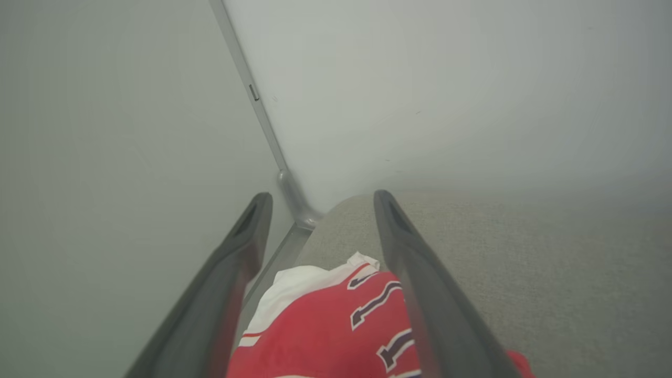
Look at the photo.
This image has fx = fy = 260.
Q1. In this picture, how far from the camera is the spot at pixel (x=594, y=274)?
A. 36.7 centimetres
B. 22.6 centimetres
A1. B

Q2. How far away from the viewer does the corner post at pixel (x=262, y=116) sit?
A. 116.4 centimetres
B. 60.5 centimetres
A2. B

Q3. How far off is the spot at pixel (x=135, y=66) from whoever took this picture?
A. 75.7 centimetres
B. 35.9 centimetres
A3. B

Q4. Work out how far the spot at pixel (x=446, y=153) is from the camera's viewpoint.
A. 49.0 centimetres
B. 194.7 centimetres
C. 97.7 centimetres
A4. A

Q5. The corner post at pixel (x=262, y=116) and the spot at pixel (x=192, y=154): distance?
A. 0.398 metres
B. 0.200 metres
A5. B

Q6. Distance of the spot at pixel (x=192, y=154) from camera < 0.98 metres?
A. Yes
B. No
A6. A

